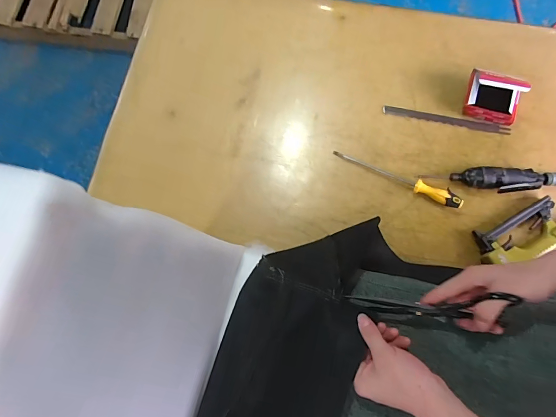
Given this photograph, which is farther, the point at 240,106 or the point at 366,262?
the point at 240,106

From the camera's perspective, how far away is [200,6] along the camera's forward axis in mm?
922

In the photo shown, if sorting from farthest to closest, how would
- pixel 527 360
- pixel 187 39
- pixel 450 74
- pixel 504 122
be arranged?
1. pixel 187 39
2. pixel 450 74
3. pixel 504 122
4. pixel 527 360

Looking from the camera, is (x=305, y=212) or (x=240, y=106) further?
(x=240, y=106)

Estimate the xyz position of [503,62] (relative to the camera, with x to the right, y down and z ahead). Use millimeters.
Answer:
(548, -355, 803)

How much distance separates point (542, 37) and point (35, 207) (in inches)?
41.57

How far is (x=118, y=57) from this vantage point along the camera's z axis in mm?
1608

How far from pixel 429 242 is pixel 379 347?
15.22 inches

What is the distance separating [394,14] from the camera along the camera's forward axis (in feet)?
2.81

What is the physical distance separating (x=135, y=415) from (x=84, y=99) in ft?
4.38

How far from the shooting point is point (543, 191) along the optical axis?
709 mm

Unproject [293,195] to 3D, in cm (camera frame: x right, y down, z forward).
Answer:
(3.8, -2.8, 77.7)

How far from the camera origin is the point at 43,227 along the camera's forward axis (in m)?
0.29

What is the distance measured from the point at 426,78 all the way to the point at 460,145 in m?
0.19

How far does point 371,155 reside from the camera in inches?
30.78

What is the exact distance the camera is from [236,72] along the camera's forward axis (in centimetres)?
89.4

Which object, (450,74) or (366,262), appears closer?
(366,262)

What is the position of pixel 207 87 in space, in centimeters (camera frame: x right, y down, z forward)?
(-17.2, -30.0, 89.0)

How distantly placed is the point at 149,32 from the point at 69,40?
0.89m

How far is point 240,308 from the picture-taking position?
52.5 centimetres

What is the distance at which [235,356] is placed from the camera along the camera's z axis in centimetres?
51.0

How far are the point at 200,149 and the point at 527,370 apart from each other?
0.77m

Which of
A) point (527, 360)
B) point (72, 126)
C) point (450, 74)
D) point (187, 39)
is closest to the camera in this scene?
point (527, 360)
